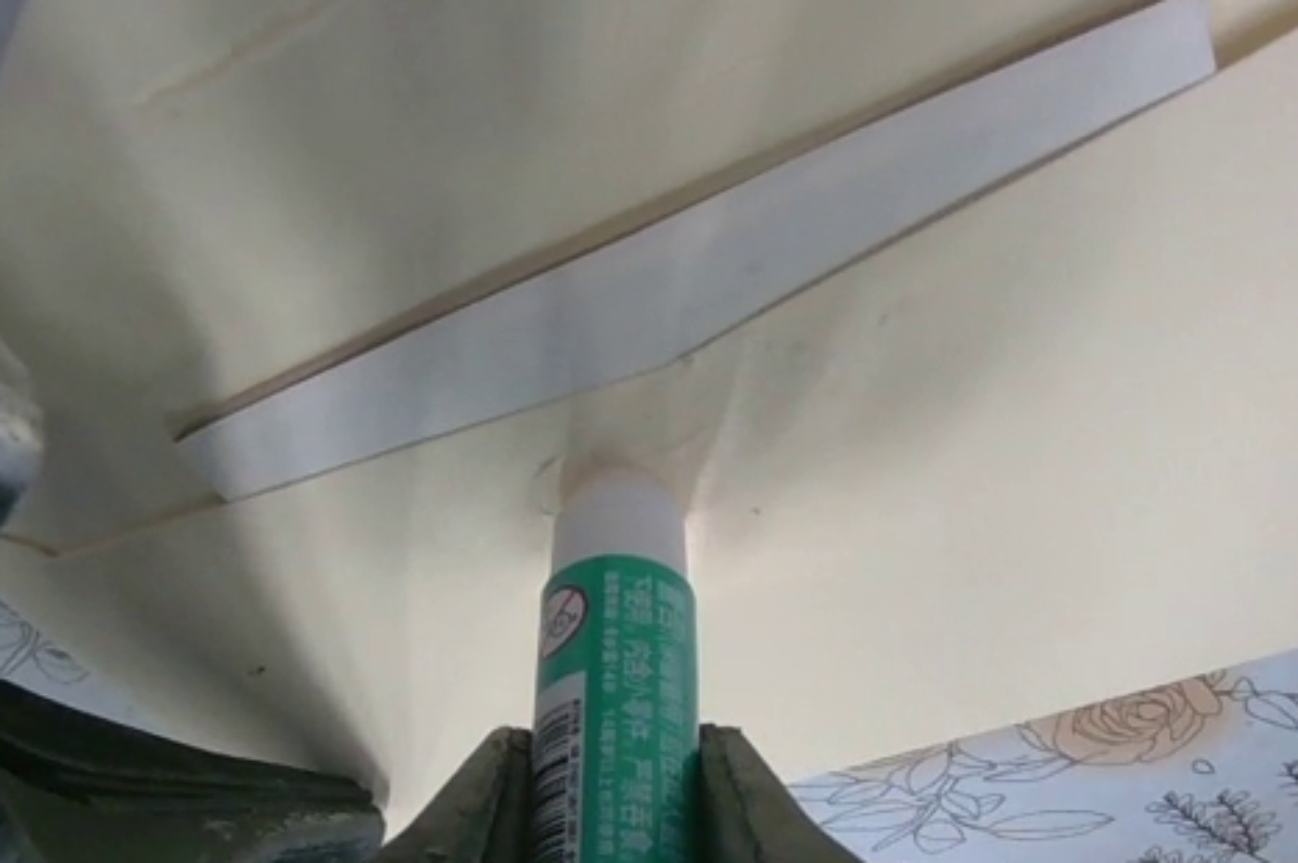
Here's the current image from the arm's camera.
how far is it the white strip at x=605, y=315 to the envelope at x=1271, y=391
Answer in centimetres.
Approx. 8.2 cm
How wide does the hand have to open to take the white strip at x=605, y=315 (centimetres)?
Approx. 1.5 cm
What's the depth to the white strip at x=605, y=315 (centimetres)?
Approx. 14.4 cm
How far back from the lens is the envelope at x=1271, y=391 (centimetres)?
Approx. 14.6 cm
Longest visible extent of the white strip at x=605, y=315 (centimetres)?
Approx. 13.0 cm
